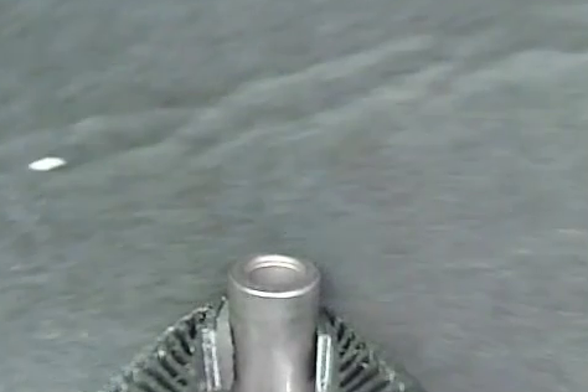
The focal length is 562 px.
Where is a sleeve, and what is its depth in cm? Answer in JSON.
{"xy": [273, 341], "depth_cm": 11.2}
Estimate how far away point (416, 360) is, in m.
0.13
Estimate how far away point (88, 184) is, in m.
0.12
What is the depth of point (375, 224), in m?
0.12
